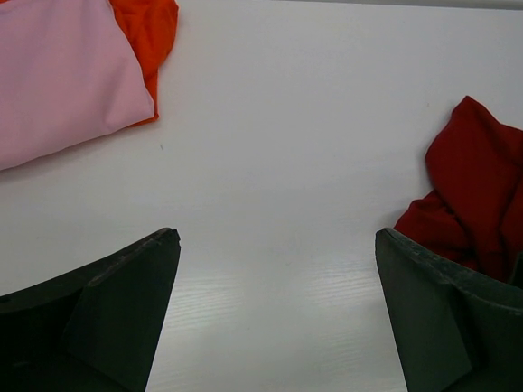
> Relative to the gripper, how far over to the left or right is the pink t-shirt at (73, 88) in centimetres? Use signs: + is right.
-22.2
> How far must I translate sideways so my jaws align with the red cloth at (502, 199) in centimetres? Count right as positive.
25.1
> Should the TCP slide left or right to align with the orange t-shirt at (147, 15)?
left
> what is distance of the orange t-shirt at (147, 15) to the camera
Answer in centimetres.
45.0
